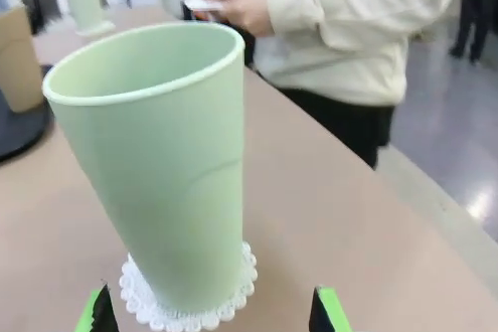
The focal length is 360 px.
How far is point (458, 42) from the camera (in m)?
2.519
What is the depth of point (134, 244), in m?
0.177
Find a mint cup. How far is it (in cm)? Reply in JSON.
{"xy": [147, 105], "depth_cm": 11.4}
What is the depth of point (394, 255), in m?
0.236
